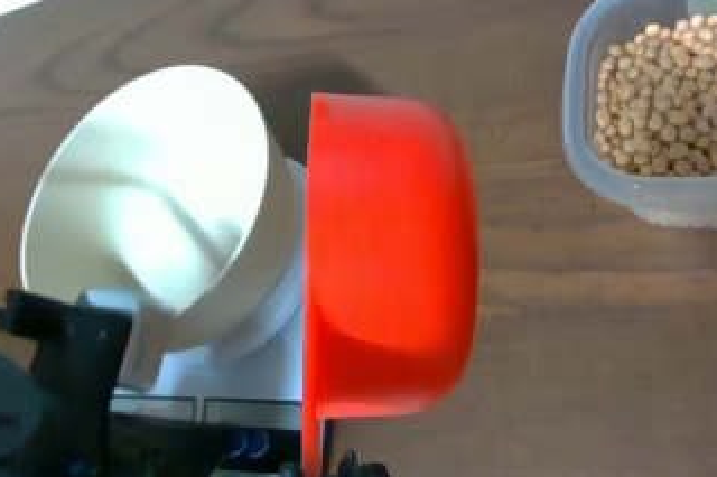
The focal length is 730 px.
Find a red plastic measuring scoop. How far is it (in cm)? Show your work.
Pixel: (388, 166)
Opposite edges: (307, 293), (475, 295)
Span in the image = sqrt((475 - 307)^2 + (295 - 293)^2) = 168 px
Real span: about 2.2 cm
Depth = focal length * real span / span in the image = 730 * 2.2 / 168 = 9.6 cm
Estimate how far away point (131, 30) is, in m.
0.632
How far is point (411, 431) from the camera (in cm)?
37.8
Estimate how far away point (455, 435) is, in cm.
36.6
